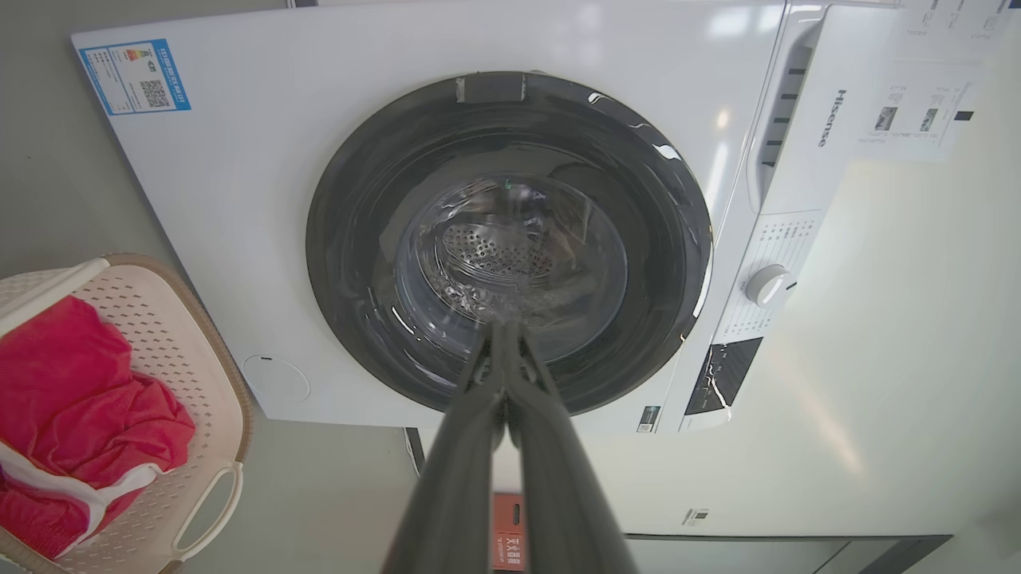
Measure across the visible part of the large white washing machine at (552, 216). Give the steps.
True size: about 89.5 cm
Endpoints: (158, 216), (822, 216)
Size in pixels = 822 - 158 = 664 px
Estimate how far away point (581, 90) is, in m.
0.41
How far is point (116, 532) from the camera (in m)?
0.40
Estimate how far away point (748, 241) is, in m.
0.54
